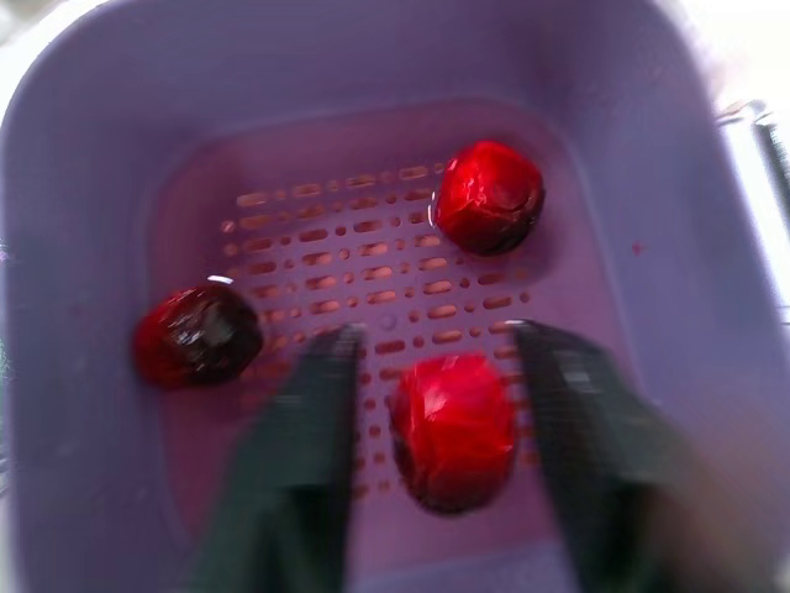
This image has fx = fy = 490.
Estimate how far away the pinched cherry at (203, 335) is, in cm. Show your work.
Real size ≈ 3.3 cm
Endpoints: (133, 353), (256, 322)
Size in pixels = sqrt((256 - 133)^2 + (353 - 322)^2) = 127 px
Depth = focal length * real size / size in pixels = 490 * 3.3 / 127 = 12.7 cm
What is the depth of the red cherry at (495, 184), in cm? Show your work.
Real size ≈ 3.2 cm
Endpoints: (464, 248), (513, 150)
Size in pixels = sqrt((513 - 464)^2 + (248 - 150)^2) = 110 px
Depth = focal length * real size / size in pixels = 490 * 3.2 / 110 = 14.3 cm
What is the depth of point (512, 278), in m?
0.15
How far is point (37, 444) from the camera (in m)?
0.10
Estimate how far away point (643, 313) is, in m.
0.14
